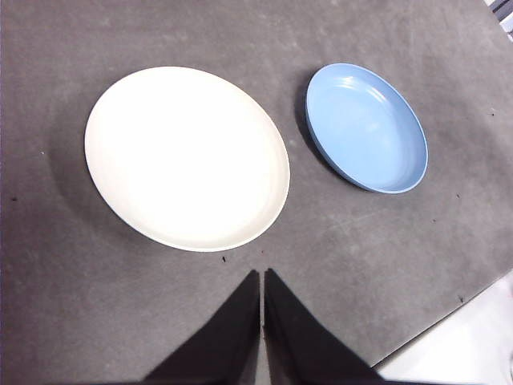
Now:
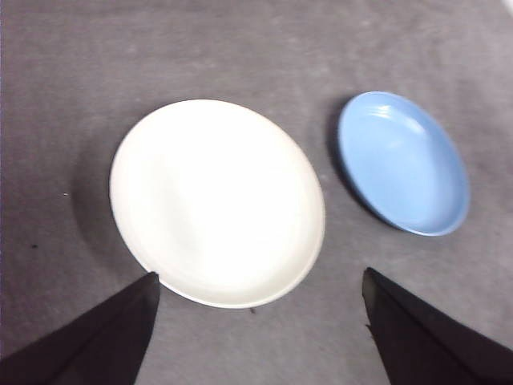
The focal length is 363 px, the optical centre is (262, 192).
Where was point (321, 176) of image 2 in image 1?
[288, 142]
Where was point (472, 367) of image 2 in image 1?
on the gripper
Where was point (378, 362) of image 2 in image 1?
[342, 306]
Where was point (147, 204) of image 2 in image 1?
[120, 161]
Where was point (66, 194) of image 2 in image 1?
[43, 153]
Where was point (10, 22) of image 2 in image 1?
out of view
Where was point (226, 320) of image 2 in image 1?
[198, 267]
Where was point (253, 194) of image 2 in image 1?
[223, 156]
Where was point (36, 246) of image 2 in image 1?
[16, 199]
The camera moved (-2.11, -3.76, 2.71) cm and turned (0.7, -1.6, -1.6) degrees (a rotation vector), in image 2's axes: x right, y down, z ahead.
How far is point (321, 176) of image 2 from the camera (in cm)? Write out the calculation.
In image 1: (288, 142)
Lens distortion: small
Without the rotation = (288, 142) rotated by (-0.7, 1.6, 1.6) degrees = (299, 147)
Disparity in y = 147 - 176 = -29 px
Pixels from centre = 147 - 192 = -45 px
Depth = (focal length * move down - pixels from centre * move ahead) / disparity = (363 * (-3.76) - (-45) * 2.71) / (-29) = (-1364.88 - (-121.95)) / (-29) = -1242.93 / (-29) = 42.9 cm
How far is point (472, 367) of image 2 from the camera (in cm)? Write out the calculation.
In image 1: it moves with the camera, so can't triangulate
Estimated depth ≈ 6.9 cm
